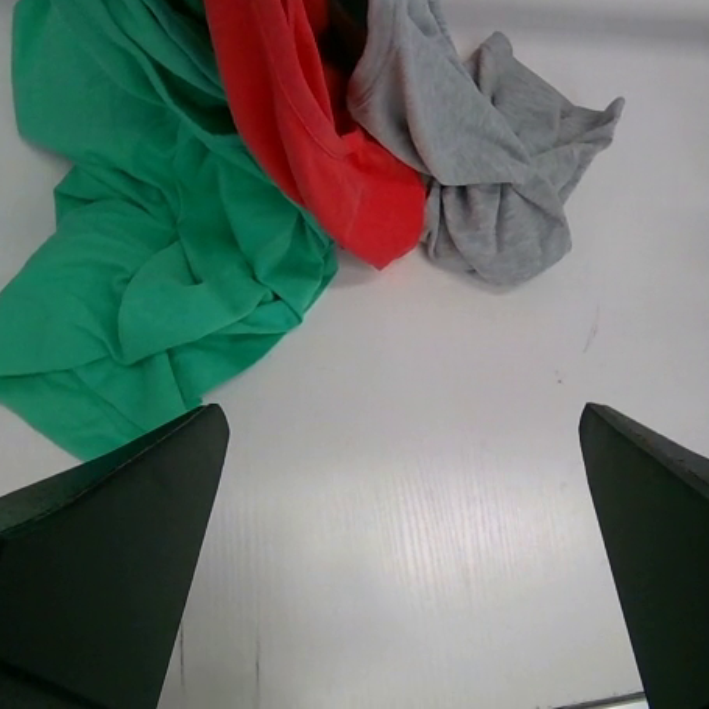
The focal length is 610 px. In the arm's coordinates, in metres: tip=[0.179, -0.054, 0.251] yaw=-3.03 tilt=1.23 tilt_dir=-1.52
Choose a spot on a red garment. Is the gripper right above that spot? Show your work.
Red garment: at (268, 11)
Going straight down, the gripper lands at: (346, 504)
Error right in the picture: about -0.044 m
Error up in the picture: about 0.141 m
Picture right, in the arm's axes = (cos(yaw), sin(yaw)) = (cos(-3.03), sin(-3.03)) = (-0.994, -0.111)
Picture up, in the arm's axes = (-sin(yaw), cos(yaw)) = (0.111, -0.994)
Move = error right * picture right + error up * picture up = -0.044 * (-0.994, -0.111) + 0.141 * (0.111, -0.994) = (0.059, -0.135) m
Target = tip + move = (0.179, -0.054) + (0.059, -0.135) = (0.238, -0.189) m
Length of the move = sqrt(0.059^2 + (-0.135)^2) = 0.147 m
Lined up (within 0.02 m)? 0.147 >= 0.02, so no
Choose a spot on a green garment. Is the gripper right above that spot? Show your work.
Green garment: at (178, 265)
Going straight down, the gripper lands at: (346, 504)
Error right in the picture: about -0.106 m
Error up in the picture: about 0.132 m
Picture right, in the arm's axes = (cos(yaw), sin(yaw)) = (cos(-3.03), sin(-3.03)) = (-0.994, -0.111)
Picture up, in the arm's axes = (-sin(yaw), cos(yaw)) = (0.111, -0.994)
Move = error right * picture right + error up * picture up = -0.106 * (-0.994, -0.111) + 0.132 * (0.111, -0.994) = (0.120, -0.119) m
Target = tip + move = (0.179, -0.054) + (0.120, -0.119) = (0.299, -0.173) m
Length of the move = sqrt(0.120^2 + (-0.119)^2) = 0.169 m
Lined up (within 0.02 m)? 0.169 >= 0.02, so no
